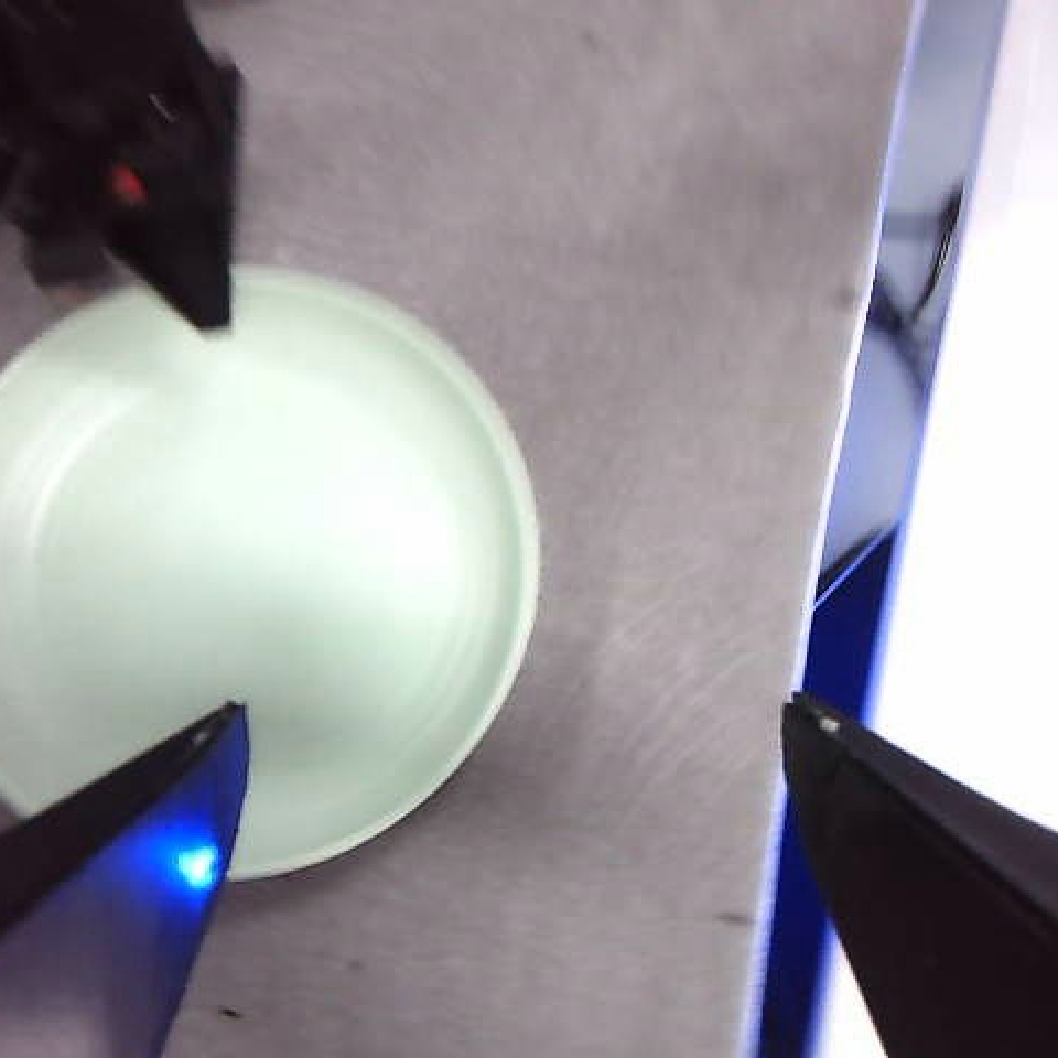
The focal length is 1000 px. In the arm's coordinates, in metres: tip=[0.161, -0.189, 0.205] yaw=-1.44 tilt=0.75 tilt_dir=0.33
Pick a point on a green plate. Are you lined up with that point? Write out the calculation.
Green plate: pixel (272, 516)
Where the gripper would land if lowered vertically: (636, 841)
Error right in the image: about -0.124 m
Error up in the image: about 0.114 m
Image right, in the arm's axes = (cos(yaw), sin(yaw)) = (cos(-1.44), sin(-1.44)) = (0.130, -0.991)
Image up, in the arm's axes = (-sin(yaw), cos(yaw)) = (0.991, 0.130)
Move = error right * image right + error up * image up = -0.124 * (0.130, -0.991) + 0.114 * (0.991, 0.130) = (0.097, 0.138) m
New position = tip + move = (0.161, -0.189) + (0.097, 0.138) = (0.258, -0.051) m
Distance to move = sqrt(0.097^2 + 0.138^2) = 0.169 m
Lined up (within 0.02 m)? 0.169 >= 0.02, so no
